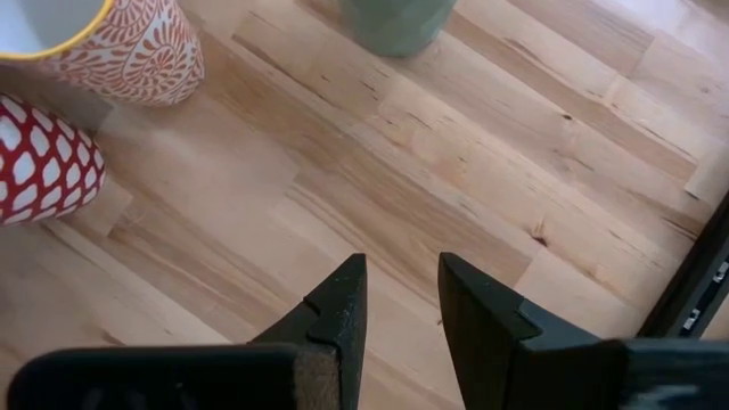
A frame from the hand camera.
Q: Suppose I rotate this shot 90° counterclockwise to make it portrait. Will the green mug seen at <395, 24> sit higher or lower in the frame than the yellow-rimmed patterned mug seen at <112, 46>?
A: higher
Q: Someone named the side of the yellow-rimmed patterned mug seen at <112, 46> that the green mug seen at <395, 24> is on and got it wrong. Which side did they name, right or left?
A: left
